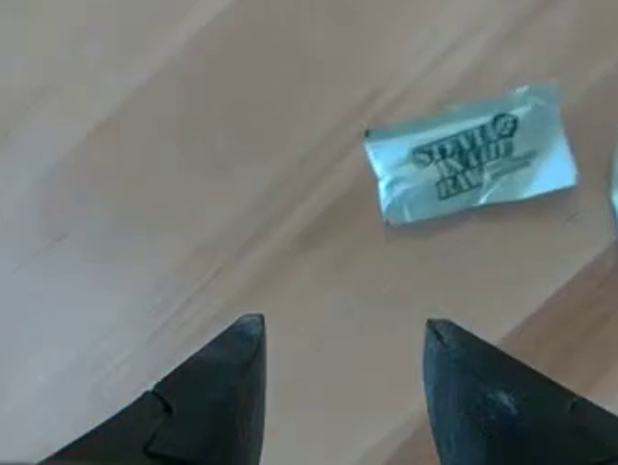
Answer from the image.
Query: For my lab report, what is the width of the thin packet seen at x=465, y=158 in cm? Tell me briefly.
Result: roughly 3.0 cm
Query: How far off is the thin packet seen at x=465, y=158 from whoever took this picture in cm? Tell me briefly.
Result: Depth: 17.9 cm.
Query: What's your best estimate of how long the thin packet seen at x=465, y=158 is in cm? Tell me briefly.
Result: Around 5.9 cm, longest side.
